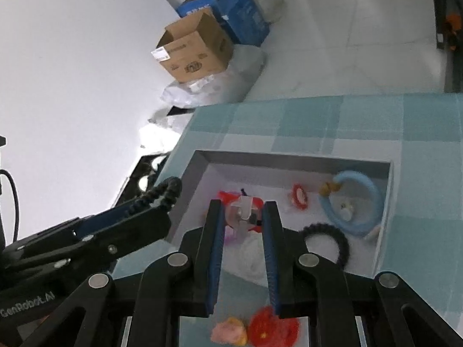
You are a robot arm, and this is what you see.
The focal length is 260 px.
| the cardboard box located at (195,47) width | 0.305 meters |
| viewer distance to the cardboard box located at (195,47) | 0.970 meters |
